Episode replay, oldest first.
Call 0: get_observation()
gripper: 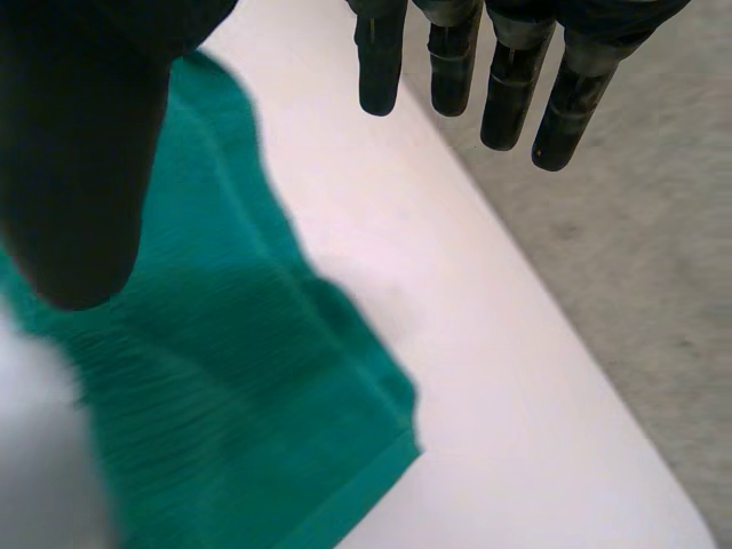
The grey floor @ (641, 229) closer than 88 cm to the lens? yep
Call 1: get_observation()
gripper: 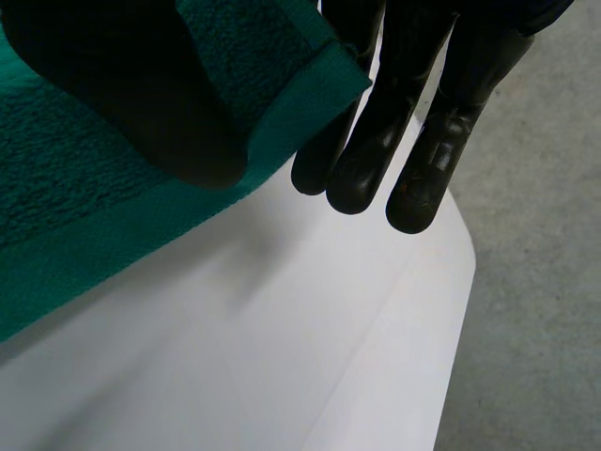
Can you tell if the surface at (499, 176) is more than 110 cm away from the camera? nope
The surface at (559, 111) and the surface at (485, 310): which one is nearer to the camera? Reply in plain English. Closer: the surface at (559, 111)
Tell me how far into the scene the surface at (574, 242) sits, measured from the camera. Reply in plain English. Its depth is about 52.4 cm.
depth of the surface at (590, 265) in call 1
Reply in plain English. The camera is 52.5 cm from the surface at (590, 265) in call 1.
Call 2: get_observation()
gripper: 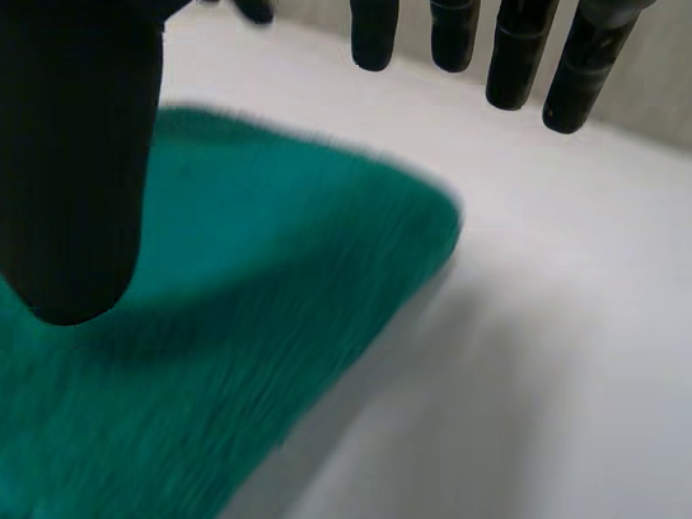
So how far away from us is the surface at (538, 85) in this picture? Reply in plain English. About 62.7 cm.
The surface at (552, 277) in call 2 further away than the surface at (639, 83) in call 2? nope
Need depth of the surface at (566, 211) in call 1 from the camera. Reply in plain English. Roughly 51.4 cm.
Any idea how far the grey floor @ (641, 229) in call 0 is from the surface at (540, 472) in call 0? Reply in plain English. 34.5 cm
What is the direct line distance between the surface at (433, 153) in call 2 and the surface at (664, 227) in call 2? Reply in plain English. Roughly 19.5 cm.
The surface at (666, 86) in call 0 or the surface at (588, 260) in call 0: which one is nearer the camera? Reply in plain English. Pretty sure it's the surface at (666, 86) in call 0.
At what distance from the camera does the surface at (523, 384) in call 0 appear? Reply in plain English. About 48.8 cm.
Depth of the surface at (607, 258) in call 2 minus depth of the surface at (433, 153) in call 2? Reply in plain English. Depth difference is -9.4 cm.
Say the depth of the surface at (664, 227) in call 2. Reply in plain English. About 39.2 cm from the camera.
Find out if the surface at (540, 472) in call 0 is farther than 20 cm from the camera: yep
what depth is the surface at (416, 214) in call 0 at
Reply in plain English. Around 53.1 cm.
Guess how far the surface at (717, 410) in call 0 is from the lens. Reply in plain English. The surface at (717, 410) in call 0 sits about 55.7 cm away.
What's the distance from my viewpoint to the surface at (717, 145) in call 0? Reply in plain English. Estimated at 51.7 cm.
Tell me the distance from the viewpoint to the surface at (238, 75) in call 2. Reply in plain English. I'd estimate 51.5 cm.
